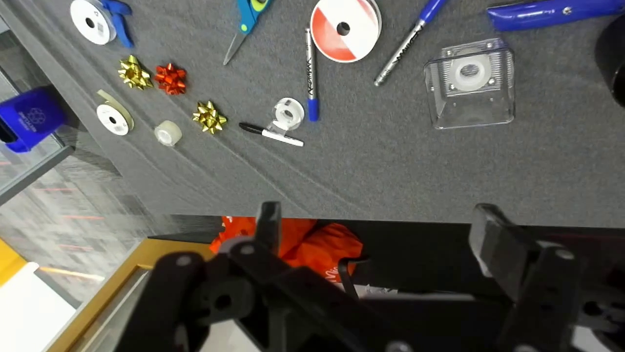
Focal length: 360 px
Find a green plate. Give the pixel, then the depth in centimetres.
I can't see the green plate here.

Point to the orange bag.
<339, 245>

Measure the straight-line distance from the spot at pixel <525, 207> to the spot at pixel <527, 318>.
Roughly 66.0 cm.

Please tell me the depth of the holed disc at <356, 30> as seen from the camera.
Roughly 51.5 cm.

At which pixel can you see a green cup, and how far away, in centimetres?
I'd need a view that shows the green cup, and this one doesn't.

